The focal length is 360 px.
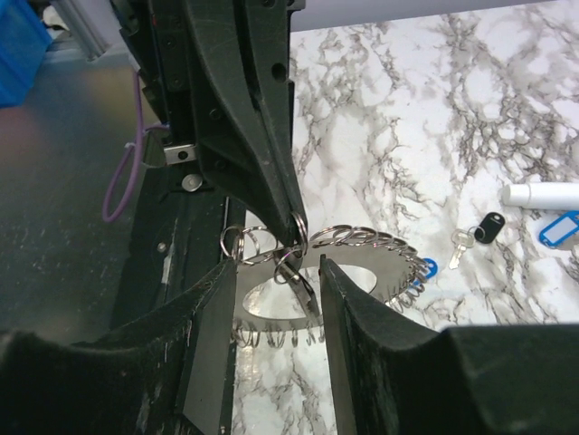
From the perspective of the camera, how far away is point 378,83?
22.13 inches

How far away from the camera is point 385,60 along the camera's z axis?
23.17 inches

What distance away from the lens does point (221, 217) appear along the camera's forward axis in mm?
475

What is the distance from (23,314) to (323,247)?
0.447m

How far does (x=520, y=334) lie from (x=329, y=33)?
27.71 inches

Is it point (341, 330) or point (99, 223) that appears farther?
point (99, 223)

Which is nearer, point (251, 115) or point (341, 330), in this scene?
point (341, 330)

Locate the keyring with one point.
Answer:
[371,267]

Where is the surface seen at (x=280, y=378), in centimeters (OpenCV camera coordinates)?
(-1.2, 16.3, 36.4)

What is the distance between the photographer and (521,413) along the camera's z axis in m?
0.029

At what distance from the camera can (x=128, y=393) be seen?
53mm

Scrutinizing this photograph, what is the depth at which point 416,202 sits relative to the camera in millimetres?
447

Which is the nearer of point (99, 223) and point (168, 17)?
point (168, 17)

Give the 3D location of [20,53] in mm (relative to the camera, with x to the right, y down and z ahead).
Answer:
(-505, -307, 653)

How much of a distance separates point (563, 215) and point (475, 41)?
13.88 inches

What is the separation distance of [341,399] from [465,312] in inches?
13.09

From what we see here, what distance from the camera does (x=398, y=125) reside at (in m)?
0.514

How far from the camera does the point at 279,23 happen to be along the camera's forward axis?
0.167m
